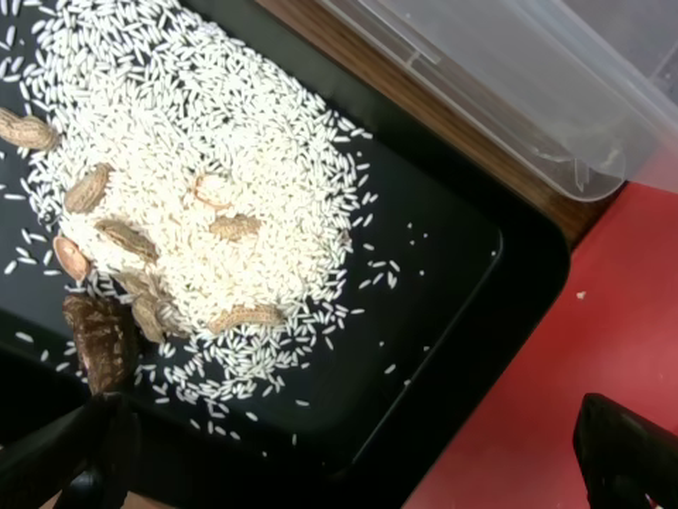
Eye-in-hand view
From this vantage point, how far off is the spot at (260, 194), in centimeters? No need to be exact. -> 20
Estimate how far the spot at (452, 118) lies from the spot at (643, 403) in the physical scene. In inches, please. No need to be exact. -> 8
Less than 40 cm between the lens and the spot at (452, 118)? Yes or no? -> Yes
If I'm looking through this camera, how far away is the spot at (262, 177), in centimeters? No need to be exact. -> 20
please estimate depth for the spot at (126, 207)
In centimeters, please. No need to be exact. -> 19
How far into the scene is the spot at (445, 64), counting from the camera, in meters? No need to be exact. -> 0.20
